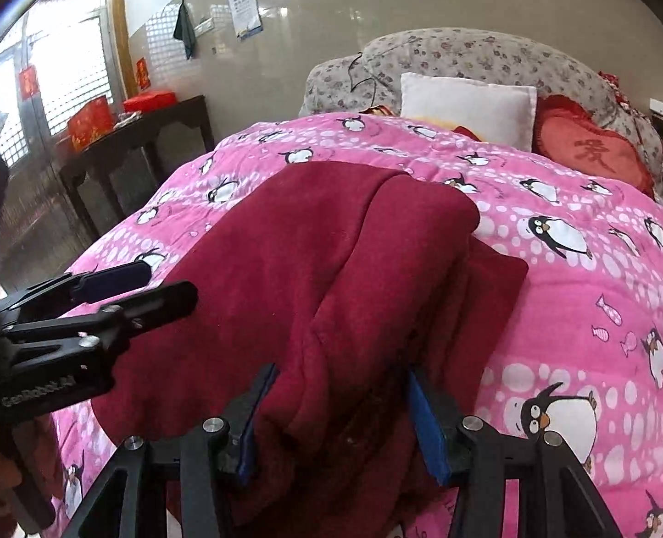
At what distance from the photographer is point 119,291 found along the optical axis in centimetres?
14.9

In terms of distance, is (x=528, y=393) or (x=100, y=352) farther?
(x=528, y=393)

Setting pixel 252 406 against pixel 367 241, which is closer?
pixel 252 406

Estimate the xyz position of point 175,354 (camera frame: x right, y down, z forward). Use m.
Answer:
(-0.077, 0.040, 0.120)

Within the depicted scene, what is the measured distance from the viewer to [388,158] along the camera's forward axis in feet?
0.962

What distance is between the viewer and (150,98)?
4.292 feet

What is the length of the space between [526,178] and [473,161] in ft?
0.259

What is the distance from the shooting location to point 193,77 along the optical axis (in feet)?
4.467

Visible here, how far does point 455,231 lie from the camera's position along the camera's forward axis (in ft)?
0.410

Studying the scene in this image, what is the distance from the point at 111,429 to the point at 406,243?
0.553 ft

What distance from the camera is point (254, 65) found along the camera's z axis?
3.939 ft

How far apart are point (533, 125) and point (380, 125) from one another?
531mm

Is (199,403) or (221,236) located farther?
(221,236)

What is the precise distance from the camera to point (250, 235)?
0.172 metres

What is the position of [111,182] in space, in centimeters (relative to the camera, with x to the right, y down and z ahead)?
(-112.9, -48.1, 108.7)

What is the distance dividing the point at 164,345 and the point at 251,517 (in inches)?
3.65

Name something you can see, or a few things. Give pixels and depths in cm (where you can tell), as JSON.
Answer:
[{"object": "garment", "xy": [325, 258], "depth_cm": 14.8}, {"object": "blanket", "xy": [610, 304]}, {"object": "dark side table", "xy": [137, 143], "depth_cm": 118.7}]

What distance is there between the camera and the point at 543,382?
110 millimetres
